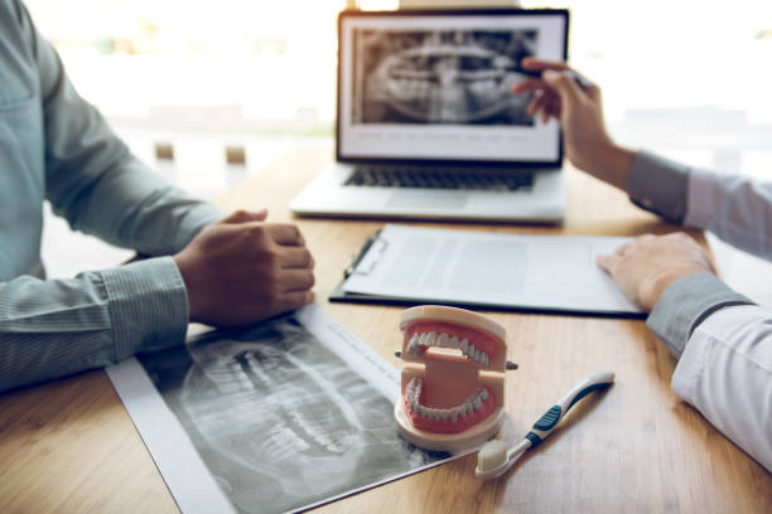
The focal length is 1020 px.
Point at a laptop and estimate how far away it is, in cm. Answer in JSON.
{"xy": [442, 120], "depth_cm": 131.9}
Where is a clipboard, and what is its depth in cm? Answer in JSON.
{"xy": [381, 250], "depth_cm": 104.5}
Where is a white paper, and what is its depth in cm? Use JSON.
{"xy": [490, 270], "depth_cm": 100.3}
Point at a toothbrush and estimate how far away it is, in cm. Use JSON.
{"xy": [539, 432], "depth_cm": 75.6}
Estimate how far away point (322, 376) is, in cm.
83.0
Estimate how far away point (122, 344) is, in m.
0.85
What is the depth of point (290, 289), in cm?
93.3
